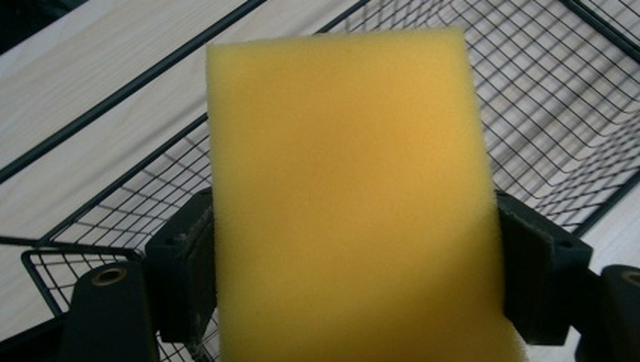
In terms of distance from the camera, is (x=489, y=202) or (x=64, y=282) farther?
(x=64, y=282)

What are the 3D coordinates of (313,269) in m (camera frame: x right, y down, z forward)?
(-0.001, 0.020, 0.075)

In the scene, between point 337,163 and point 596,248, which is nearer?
point 337,163

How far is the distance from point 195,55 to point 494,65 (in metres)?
0.226

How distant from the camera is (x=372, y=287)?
75 mm

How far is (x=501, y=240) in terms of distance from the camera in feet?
0.260

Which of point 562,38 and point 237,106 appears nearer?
point 237,106

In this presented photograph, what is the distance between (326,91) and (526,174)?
7.71 inches

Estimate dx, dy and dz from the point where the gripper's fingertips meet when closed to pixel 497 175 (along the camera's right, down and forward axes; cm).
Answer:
(11.0, -1.0, 10.6)

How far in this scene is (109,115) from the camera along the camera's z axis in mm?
246

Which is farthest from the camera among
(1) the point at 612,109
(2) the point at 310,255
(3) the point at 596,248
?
(1) the point at 612,109

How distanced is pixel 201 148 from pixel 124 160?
5.9 cm

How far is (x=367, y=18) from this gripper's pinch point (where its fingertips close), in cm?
16.9

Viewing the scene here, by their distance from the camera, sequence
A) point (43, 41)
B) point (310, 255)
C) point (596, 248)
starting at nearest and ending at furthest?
point (310, 255) < point (596, 248) < point (43, 41)

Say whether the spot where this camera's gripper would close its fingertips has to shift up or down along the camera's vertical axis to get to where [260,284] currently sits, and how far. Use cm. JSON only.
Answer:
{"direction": "down", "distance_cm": 1.7}

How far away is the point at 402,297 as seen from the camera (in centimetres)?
7.5

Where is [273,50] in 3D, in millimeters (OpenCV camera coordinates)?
(-11, -32, 81)

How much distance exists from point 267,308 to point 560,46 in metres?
0.284

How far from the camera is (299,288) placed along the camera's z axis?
74 millimetres

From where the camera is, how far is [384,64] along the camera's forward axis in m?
0.081

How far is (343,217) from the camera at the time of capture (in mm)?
76

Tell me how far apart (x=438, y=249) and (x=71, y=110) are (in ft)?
0.936

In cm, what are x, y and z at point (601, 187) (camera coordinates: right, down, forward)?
(18.7, 0.5, 21.4)

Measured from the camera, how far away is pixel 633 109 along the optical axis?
0.226 metres

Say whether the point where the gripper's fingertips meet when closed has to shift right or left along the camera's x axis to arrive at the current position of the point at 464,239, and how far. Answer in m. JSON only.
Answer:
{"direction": "right", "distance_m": 0.024}

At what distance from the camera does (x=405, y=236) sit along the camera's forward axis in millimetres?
77

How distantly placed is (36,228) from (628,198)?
0.402 m
